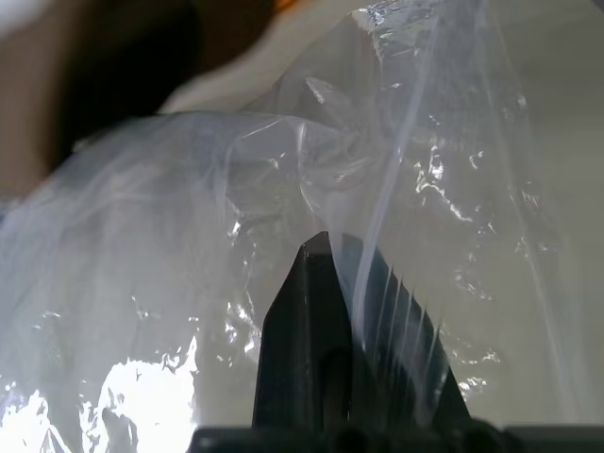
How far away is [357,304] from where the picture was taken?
6.7 centimetres

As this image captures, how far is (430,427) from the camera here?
5.6 centimetres

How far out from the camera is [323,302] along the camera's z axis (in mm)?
68

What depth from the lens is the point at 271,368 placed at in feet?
0.210

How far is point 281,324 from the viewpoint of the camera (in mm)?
68

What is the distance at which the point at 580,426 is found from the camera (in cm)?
4.8

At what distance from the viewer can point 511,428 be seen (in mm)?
47
